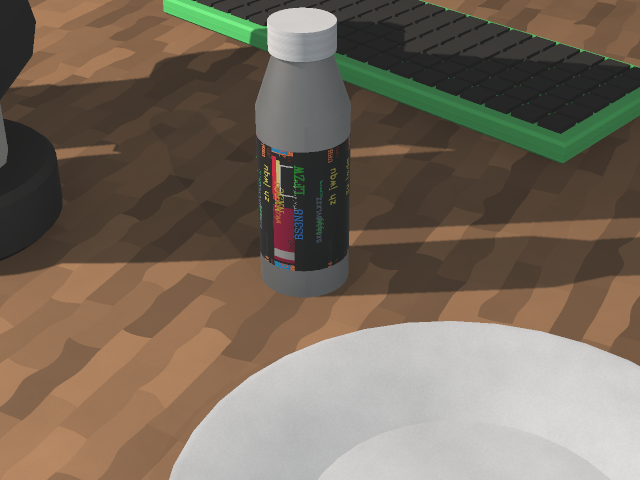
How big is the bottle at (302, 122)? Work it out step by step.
True size ≈ 13.4 cm
Edge pixels: (302, 8), (302, 296)
Size in the image = 296 − 8 = 288 px
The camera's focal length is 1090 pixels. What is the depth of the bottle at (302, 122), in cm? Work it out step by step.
Depth = focal length × true size / size in the image = 1090 × 13.4 / 288 = 50.7 cm
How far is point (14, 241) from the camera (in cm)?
54.4
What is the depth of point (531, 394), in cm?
44.4
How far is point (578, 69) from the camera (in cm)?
70.6
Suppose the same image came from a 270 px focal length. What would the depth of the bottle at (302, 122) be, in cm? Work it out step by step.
Depth = focal length × true size / size in the image = 270 × 13.4 / 288 = 12.6 cm
